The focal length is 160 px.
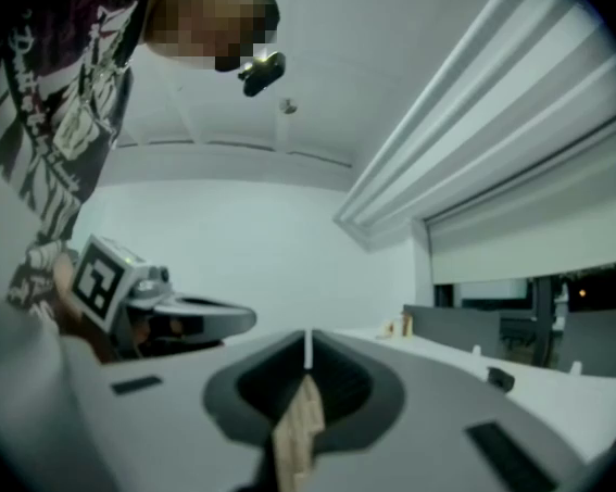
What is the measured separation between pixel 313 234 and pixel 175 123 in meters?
3.082

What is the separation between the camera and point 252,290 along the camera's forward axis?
1.790 m

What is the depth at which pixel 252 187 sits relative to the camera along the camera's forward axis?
6.909 feet

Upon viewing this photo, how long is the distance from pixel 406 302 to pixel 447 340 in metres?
0.562

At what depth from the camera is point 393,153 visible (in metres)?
0.961

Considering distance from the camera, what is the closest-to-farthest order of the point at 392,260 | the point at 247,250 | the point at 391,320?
the point at 391,320 < the point at 392,260 < the point at 247,250

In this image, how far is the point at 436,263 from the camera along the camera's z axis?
126.5 centimetres

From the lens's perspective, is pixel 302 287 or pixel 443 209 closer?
pixel 443 209

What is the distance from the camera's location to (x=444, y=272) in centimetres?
115.5

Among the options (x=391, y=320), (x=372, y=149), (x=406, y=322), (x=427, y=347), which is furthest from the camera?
(x=372, y=149)

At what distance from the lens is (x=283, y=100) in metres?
1.416

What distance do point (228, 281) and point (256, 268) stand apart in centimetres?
37.0

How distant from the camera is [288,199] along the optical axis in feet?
7.022

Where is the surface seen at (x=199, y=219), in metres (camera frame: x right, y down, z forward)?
(-1.404, -0.346, 1.875)

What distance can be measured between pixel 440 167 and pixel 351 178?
1670 mm

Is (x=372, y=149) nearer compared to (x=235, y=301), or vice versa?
(x=235, y=301)

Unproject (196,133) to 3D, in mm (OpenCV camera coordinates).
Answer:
(-1817, -1865, 2056)

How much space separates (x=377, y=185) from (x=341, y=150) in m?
1.645

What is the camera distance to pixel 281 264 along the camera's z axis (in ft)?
6.280

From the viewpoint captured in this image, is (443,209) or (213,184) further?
(213,184)

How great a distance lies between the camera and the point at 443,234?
1204 millimetres

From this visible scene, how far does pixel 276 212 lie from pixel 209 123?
1994 mm

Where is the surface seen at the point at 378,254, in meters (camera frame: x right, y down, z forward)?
(0.873, 0.104, 1.922)
